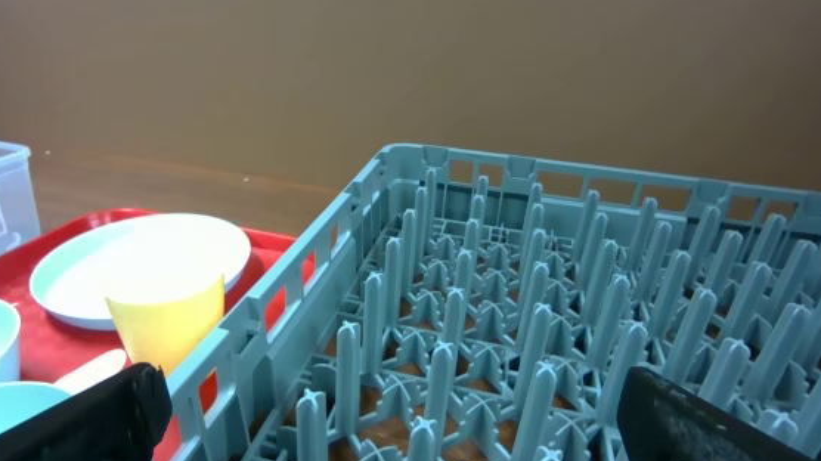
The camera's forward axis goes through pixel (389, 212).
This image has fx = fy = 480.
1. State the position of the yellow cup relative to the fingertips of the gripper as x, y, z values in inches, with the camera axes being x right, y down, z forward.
(-5.8, 0.4, 8.6)
